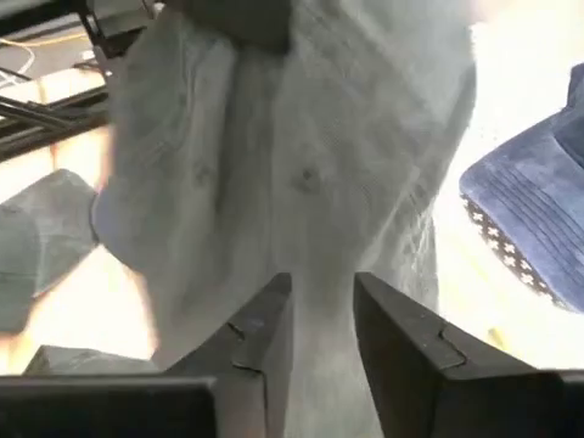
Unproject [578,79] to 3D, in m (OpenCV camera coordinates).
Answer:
(0.234, -0.114, 0.320)

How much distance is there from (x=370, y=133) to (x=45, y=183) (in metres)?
0.479

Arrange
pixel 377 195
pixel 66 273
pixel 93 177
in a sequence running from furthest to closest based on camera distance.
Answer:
1. pixel 93 177
2. pixel 66 273
3. pixel 377 195

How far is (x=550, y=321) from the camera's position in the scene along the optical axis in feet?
1.256

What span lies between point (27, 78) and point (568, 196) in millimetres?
819

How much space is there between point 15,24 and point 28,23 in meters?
0.023

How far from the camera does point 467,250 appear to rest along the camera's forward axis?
0.435m

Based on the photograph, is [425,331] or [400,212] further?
[400,212]

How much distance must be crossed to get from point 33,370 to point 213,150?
30.2 cm

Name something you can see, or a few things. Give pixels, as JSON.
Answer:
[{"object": "hat", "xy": [296, 145]}]

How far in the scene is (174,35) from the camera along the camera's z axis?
0.149 m

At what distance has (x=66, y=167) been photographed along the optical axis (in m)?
0.550

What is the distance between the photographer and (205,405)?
0.035 meters

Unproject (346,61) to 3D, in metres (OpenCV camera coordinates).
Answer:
(0.019, -0.055, 0.138)

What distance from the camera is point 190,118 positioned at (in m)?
0.153

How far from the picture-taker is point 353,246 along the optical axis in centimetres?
14.7

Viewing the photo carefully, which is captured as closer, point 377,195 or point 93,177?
point 377,195

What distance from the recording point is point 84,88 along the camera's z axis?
65.5 centimetres
